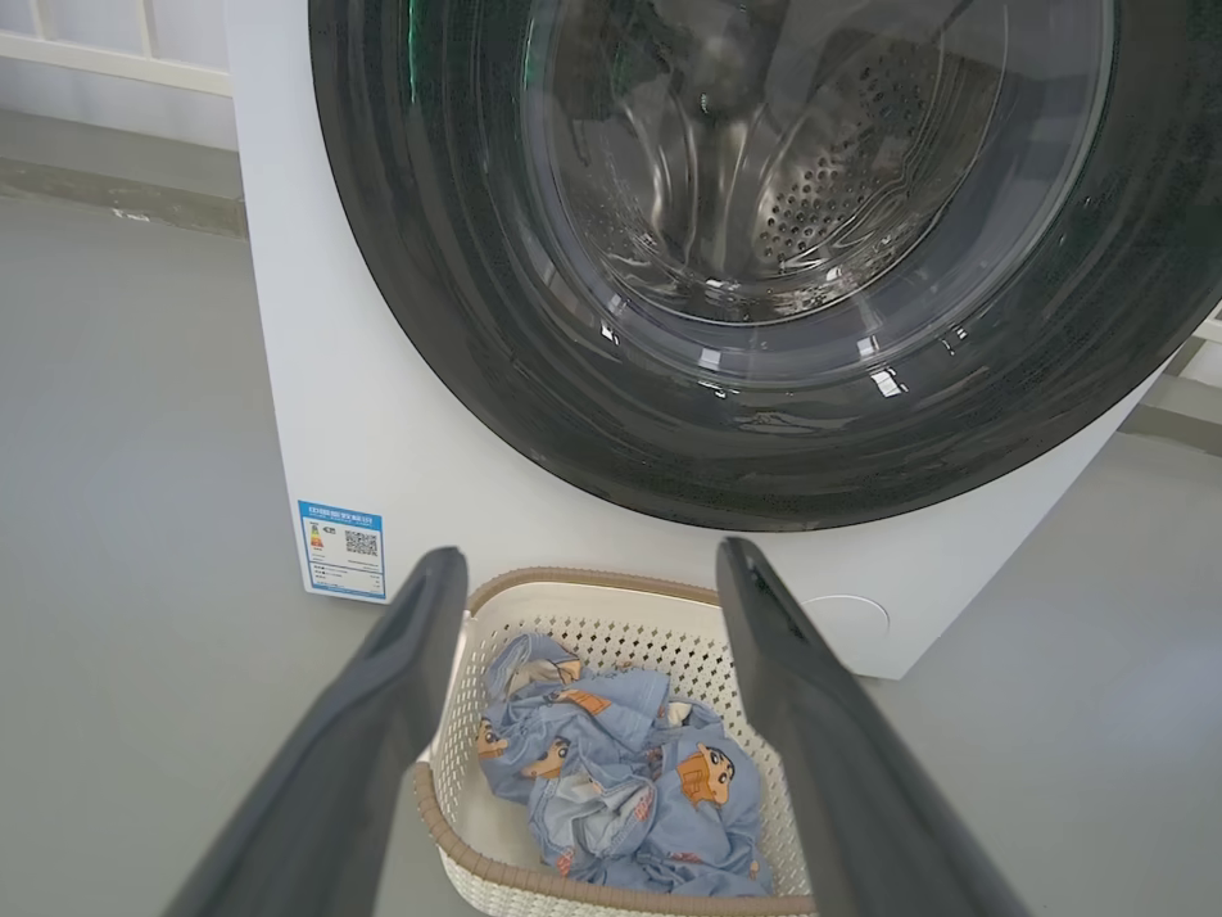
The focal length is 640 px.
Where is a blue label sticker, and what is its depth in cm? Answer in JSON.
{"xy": [339, 531], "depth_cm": 49.7}
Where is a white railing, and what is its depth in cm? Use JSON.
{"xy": [37, 46], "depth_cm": 93.8}
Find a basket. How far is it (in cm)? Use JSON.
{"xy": [630, 620], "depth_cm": 50.4}
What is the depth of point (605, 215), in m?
0.380
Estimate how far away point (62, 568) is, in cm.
53.4
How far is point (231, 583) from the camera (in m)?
0.558
